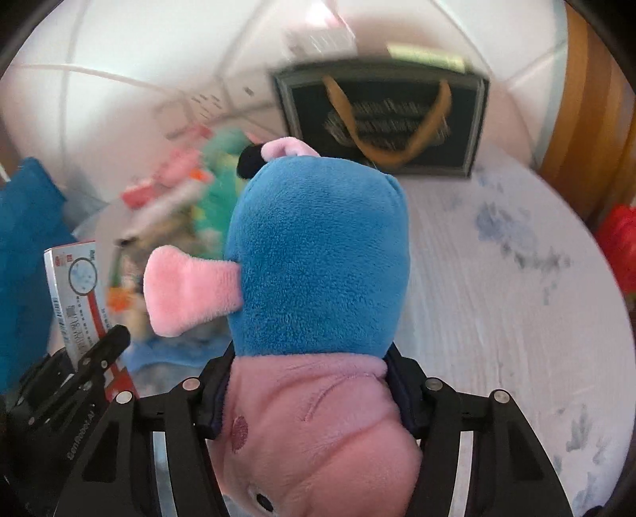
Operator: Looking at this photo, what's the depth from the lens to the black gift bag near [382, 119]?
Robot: 260 mm
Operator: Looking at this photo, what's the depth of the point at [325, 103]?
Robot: 250 mm
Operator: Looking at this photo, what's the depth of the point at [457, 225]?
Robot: 278 mm
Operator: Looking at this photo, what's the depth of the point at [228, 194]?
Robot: 226 mm
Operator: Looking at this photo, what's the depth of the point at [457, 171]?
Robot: 313 mm
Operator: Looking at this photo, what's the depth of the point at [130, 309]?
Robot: 262 mm
